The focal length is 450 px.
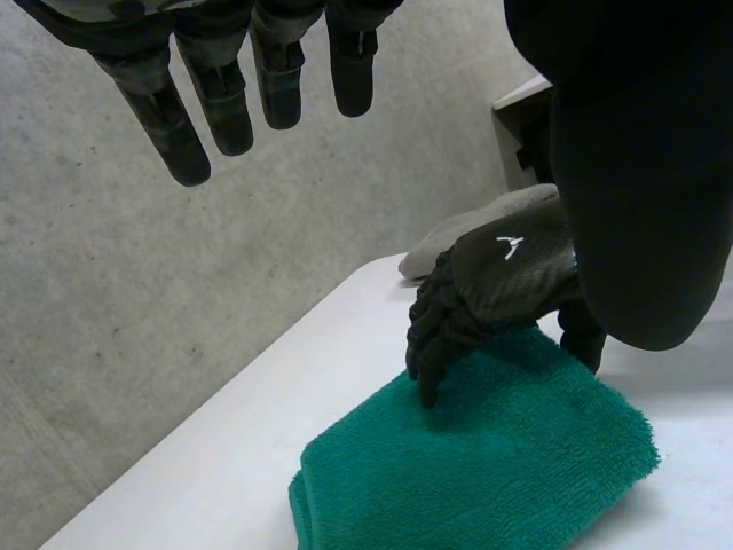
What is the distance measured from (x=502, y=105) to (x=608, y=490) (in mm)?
1602

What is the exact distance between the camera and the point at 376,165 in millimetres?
1113

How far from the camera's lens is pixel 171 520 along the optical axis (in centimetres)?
44.8

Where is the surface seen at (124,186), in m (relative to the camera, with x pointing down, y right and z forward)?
(-0.138, -0.361, 0.663)

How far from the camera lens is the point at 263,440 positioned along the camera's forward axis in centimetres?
50.7

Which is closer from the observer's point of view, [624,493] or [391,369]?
[624,493]

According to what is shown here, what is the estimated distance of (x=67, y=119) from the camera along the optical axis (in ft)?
2.034

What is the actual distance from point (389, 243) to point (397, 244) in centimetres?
3.1

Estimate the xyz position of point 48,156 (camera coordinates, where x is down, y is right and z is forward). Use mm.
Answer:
(-164, -428, 597)

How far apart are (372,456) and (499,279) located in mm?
162

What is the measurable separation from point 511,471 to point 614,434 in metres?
0.063

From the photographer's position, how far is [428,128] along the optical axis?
1.320m

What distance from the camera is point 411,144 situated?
1.243 metres

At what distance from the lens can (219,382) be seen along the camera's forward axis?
729 millimetres

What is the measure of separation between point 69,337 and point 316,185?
541mm

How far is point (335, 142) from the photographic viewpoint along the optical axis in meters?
1.016

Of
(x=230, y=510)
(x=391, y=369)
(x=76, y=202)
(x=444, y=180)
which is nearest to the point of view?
(x=230, y=510)

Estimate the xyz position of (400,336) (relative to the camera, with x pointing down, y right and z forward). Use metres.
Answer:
(0.075, 0.042, 0.585)

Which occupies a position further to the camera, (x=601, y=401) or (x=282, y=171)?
(x=282, y=171)

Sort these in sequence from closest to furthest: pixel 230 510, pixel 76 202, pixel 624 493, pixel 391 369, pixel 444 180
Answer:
pixel 624 493 < pixel 230 510 < pixel 391 369 < pixel 76 202 < pixel 444 180

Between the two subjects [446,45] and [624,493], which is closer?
[624,493]

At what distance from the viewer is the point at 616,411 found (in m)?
0.262

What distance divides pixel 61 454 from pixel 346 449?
436 millimetres
